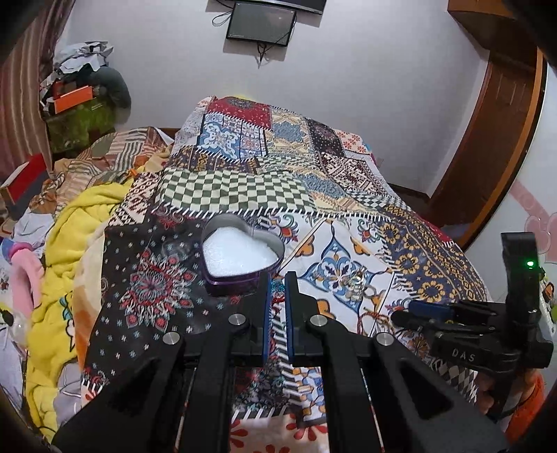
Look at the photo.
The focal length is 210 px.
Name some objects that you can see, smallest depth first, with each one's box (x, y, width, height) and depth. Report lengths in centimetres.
- purple heart-shaped container: [201, 213, 84, 83]; 21.1 cm
- patchwork bedspread: [83, 98, 406, 355]; 31.1 cm

